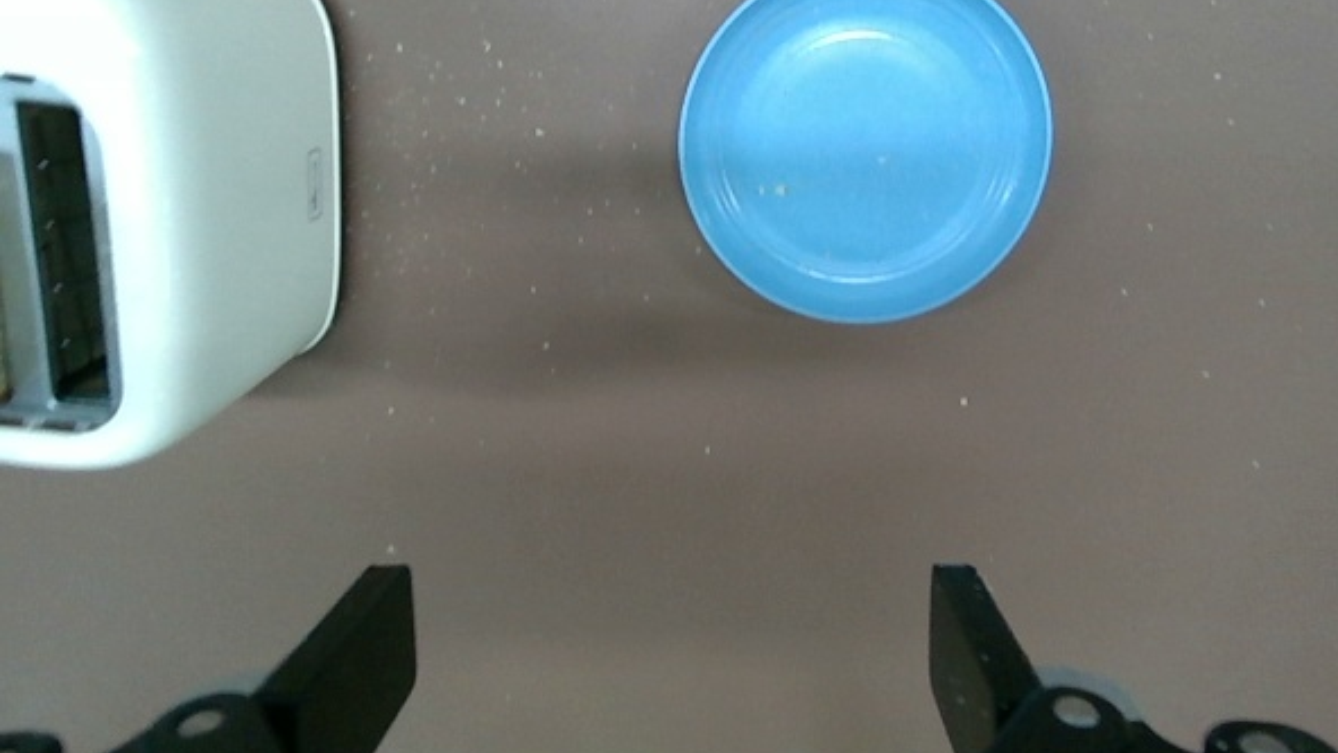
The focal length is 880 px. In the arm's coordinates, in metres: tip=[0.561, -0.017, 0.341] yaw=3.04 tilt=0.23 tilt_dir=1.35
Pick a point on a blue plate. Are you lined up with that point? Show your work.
Blue plate: at (866, 127)
Going straight down, the gripper lands at: (727, 175)
Offset right in the image: about 0.077 m
Offset up in the image: about 0.025 m
Image right, in the arm's axes = (cos(yaw), sin(yaw)) = (cos(3.04), sin(3.04)) = (-0.995, 0.101)
Image up, in the arm's axes = (-sin(yaw), cos(yaw)) = (-0.101, -0.995)
Move = offset right * image right + offset up * image up = 0.077 * (-0.995, 0.101) + 0.025 * (-0.101, -0.995) = (-0.079, -0.017) m
Target = tip + move = (0.561, -0.017) + (-0.079, -0.017) = (0.482, -0.034) m
Distance to move = sqrt((-0.079)^2 + (-0.017)^2) = 0.081 m
Lined up (within 0.02 m)? 0.081 >= 0.02, so no
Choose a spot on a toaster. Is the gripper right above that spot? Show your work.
Toaster: at (168, 50)
Going straight down, the gripper lands at: (727, 175)
Offset right in the image: about -0.213 m
Offset up in the image: about 0.084 m
Image right, in the arm's axes = (cos(yaw), sin(yaw)) = (cos(3.04), sin(3.04)) = (-0.995, 0.101)
Image up, in the arm's axes = (-sin(yaw), cos(yaw)) = (-0.101, -0.995)
Move = offset right * image right + offset up * image up = -0.213 * (-0.995, 0.101) + 0.084 * (-0.101, -0.995) = (0.203, -0.105) m
Target = tip + move = (0.561, -0.017) + (0.203, -0.105) = (0.764, -0.122) m
Distance to move = sqrt(0.203^2 + (-0.105)^2) = 0.229 m
Lined up (within 0.02 m)? 0.229 >= 0.02, so no
